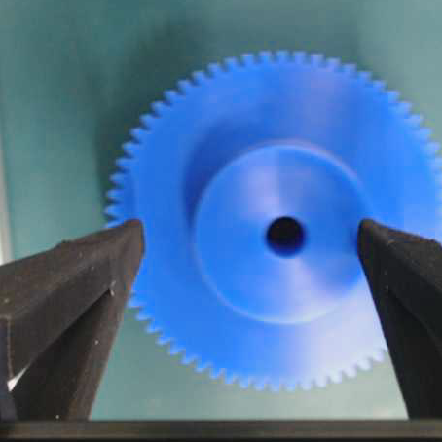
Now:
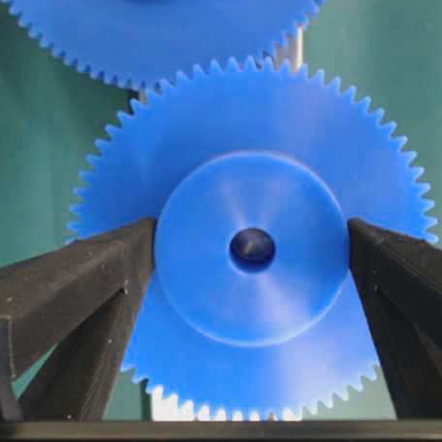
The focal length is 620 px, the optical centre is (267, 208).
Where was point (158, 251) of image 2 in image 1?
moved
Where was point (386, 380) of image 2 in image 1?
on the gripper
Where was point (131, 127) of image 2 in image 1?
moved
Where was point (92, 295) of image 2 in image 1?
on the gripper
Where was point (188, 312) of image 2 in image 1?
moved
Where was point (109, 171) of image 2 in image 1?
moved
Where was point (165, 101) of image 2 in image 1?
moved
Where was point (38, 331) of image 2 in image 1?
on the gripper
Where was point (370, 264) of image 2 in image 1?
on the gripper
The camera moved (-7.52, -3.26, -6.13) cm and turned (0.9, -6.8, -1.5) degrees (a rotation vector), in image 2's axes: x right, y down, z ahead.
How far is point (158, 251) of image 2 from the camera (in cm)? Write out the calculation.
Same point in image 1: it moved, so can't triangulate
Depth ≈ 15.9 cm
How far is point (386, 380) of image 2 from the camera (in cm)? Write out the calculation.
Same point in image 1: it moves with the camera, so can't triangulate
Depth ≈ 13.6 cm
